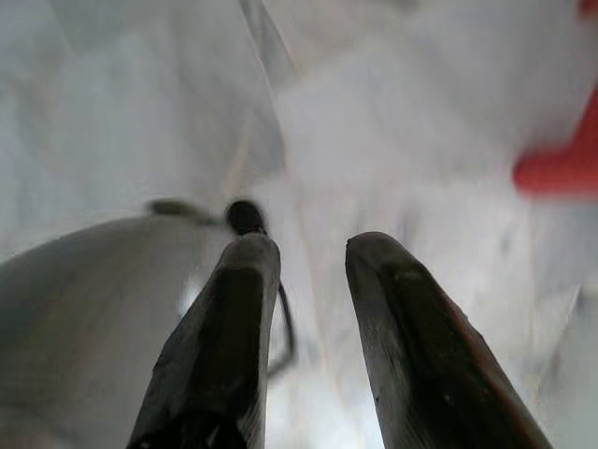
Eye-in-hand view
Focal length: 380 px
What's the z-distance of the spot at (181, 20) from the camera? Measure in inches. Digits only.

24.9

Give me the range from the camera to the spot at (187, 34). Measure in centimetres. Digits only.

63.2

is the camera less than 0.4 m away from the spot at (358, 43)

No.

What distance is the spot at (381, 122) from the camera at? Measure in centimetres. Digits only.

64.0

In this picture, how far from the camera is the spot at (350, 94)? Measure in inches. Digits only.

25.1

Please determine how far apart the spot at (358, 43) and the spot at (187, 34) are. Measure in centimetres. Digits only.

28.7

